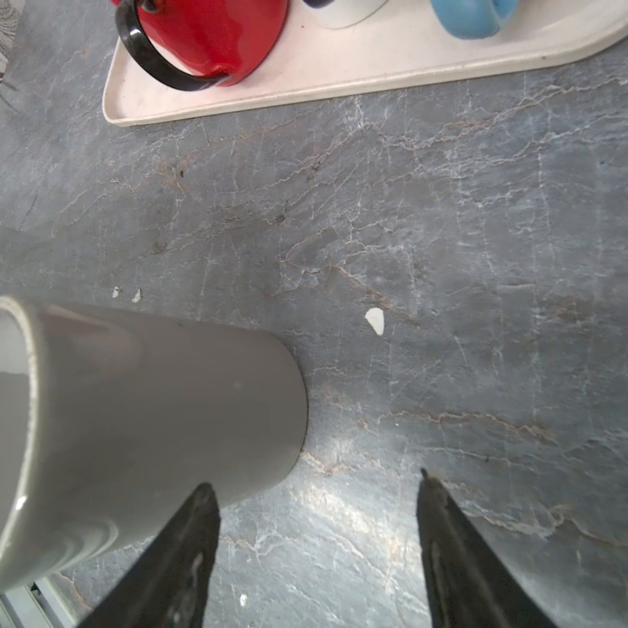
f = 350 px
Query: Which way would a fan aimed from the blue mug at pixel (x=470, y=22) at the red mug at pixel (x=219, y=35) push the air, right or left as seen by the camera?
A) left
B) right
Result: A)
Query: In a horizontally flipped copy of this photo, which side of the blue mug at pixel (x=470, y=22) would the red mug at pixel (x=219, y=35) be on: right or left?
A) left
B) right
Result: B)
